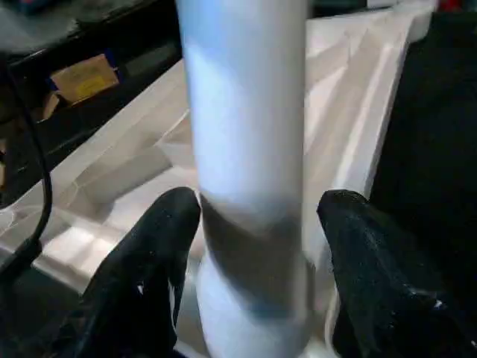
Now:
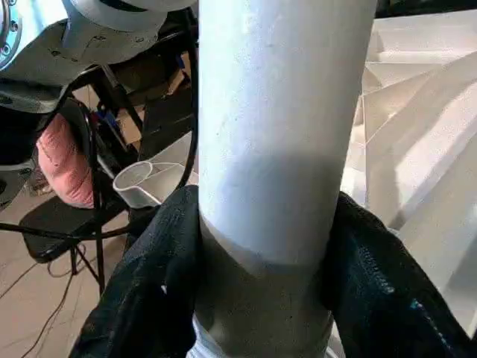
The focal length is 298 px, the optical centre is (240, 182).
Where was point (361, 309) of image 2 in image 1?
on the gripper
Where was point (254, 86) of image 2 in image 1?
moved
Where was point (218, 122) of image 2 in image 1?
moved
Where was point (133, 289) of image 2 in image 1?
on the gripper
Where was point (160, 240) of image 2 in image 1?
on the gripper
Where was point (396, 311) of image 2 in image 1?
on the gripper
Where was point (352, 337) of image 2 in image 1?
on the gripper
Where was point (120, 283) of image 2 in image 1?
on the gripper
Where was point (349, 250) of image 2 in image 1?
on the gripper
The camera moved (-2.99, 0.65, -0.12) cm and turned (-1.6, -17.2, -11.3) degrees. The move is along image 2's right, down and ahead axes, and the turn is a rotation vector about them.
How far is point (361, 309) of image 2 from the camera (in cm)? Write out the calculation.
Match in image 1: it moves with the camera, so can't triangulate
Depth ≈ 6.9 cm
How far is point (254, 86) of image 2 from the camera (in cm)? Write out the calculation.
Match in image 1: it moved, so can't triangulate
Depth ≈ 6.3 cm
